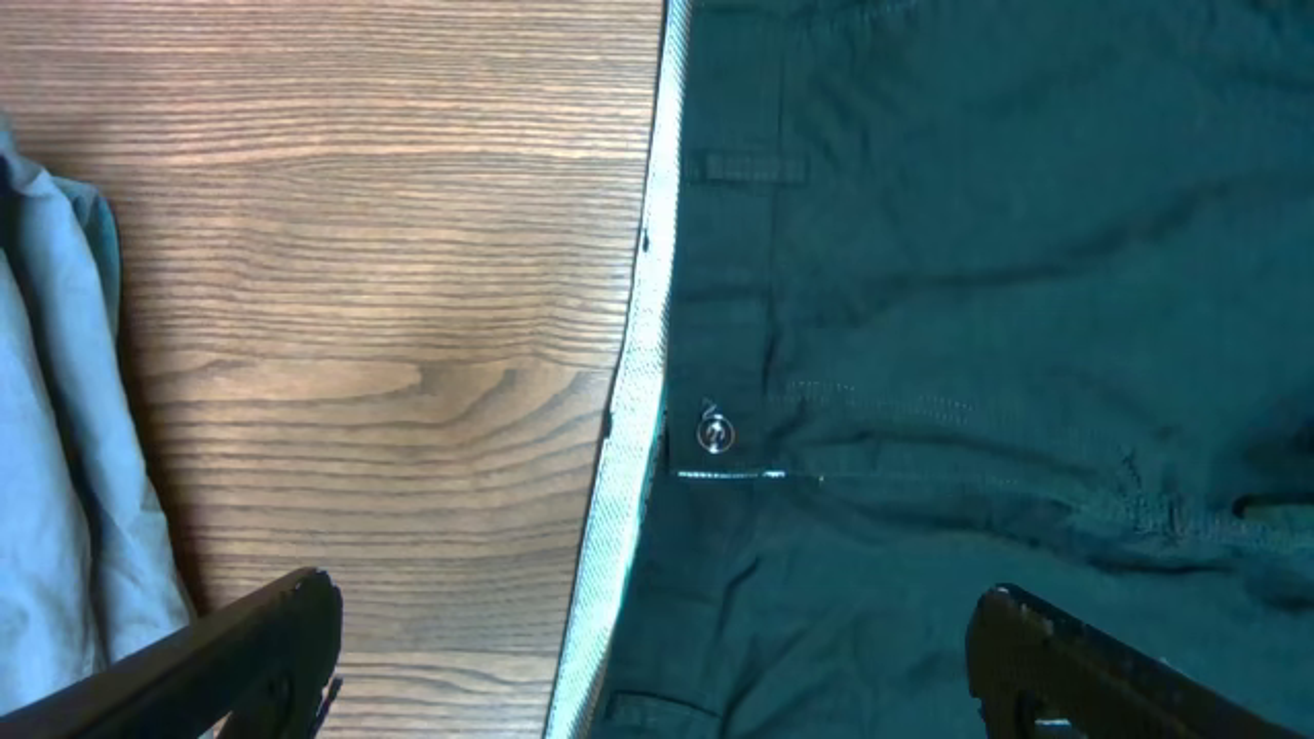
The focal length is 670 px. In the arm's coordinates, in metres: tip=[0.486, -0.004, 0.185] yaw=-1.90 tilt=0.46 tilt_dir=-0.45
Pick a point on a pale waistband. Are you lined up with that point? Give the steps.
Pale waistband: pixel (627, 452)
Where the gripper would land: (631, 451)
Offset right in the picture ≈ -0.002 m
Offset up in the picture ≈ -0.001 m
Picture right, in the arm's axes = (cos(yaw), sin(yaw)) = (cos(-1.90), sin(-1.90)) = (-0.323, -0.946)
Picture up, in the arm's axes = (-sin(yaw), cos(yaw)) = (0.946, -0.323)
Move = offset right × picture right + offset up × picture up = -0.002 × (-0.323, -0.946) + (-0.001) × (0.946, -0.323) = (0.000, 0.002) m
Target = tip + move = (0.486, -0.004) + (0.000, 0.002) = (0.486, -0.002) m
Length of the move = √(0.000² + 0.002²) = 0.002 m
Lined up (within 0.02 m)? 0.002 < 0.02, so yes
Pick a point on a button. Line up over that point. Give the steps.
Button: pixel (715, 432)
Where the gripper would land: (631, 451)
Offset right in the picture ≈ 0.036 m
Offset up in the picture ≈ 0.009 m
Picture right, in the arm's axes = (cos(yaw), sin(yaw)) = (cos(-1.90), sin(-1.90)) = (-0.323, -0.946)
Picture up, in the arm's axes = (-sin(yaw), cos(yaw)) = (0.946, -0.323)
Move = offset right × picture right + offset up × picture up = 0.036 × (-0.323, -0.946) + 0.009 × (0.946, -0.323) = (-0.003, -0.037) m
Target = tip + move = (0.486, -0.004) + (-0.003, -0.037) = (0.483, -0.041) m
Length of the move = √((-0.003)² + (-0.037)²) = 0.037 m
Lined up already (within 0.02 m)? 0.037 ≥ 0.02, so no
